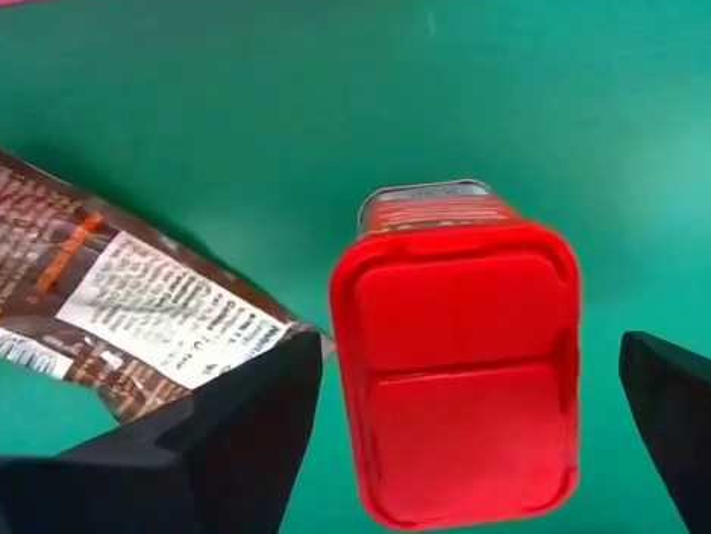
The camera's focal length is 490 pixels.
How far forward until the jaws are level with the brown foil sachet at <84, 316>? approx. 4.6cm
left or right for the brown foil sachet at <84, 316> left
